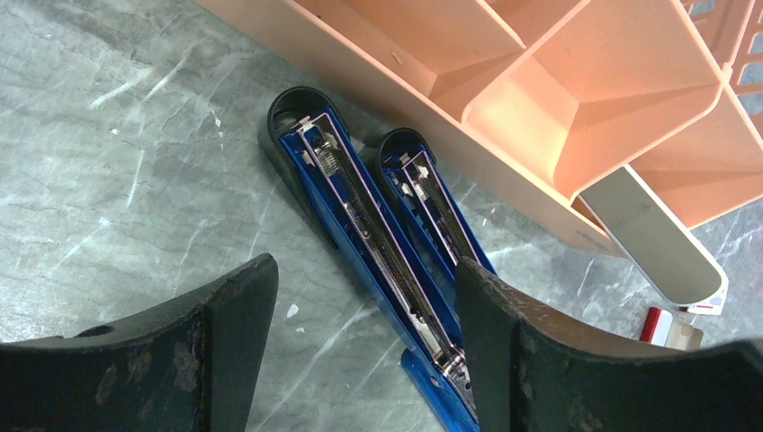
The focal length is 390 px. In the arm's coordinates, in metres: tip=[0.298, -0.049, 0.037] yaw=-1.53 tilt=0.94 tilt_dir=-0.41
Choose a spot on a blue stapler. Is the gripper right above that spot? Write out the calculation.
Blue stapler: at (388, 216)
Going straight down, the gripper lands at: (342, 256)
Offset right in the image ≈ 0.017 m
Offset up in the image ≈ 0.016 m
Image right, in the arm's axes = (cos(yaw), sin(yaw)) = (cos(-1.53), sin(-1.53)) = (0.041, -0.999)
Image up, in the arm's axes = (-sin(yaw), cos(yaw)) = (0.999, 0.041)
Move = offset right · image right + offset up · image up = 0.017 · (0.041, -0.999) + 0.016 · (0.999, 0.041) = (0.017, -0.016) m
New position = tip + move = (0.298, -0.049) + (0.017, -0.016) = (0.315, -0.065) m
Distance to move = √(0.017² + (-0.016)²) = 0.023 m
Lined up (within 0.02 m)? 0.023 ≥ 0.02, so no
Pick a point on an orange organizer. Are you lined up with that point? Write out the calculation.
Orange organizer: at (549, 89)
Going straight down, the gripper lands at: (342, 256)
Offset right in the image ≈ 0.105 m
Offset up in the image ≈ 0.079 m
Image right, in the arm's axes = (cos(yaw), sin(yaw)) = (cos(-1.53), sin(-1.53)) = (0.041, -0.999)
Image up, in the arm's axes = (-sin(yaw), cos(yaw)) = (0.999, 0.041)
Move = offset right · image right + offset up · image up = 0.105 · (0.041, -0.999) + 0.079 · (0.999, 0.041) = (0.083, -0.102) m
New position = tip + move = (0.298, -0.049) + (0.083, -0.102) = (0.381, -0.151) m
Distance to move = √(0.083² + (-0.102)²) = 0.132 m
Lined up (within 0.02 m)? 0.132 ≥ 0.02, so no
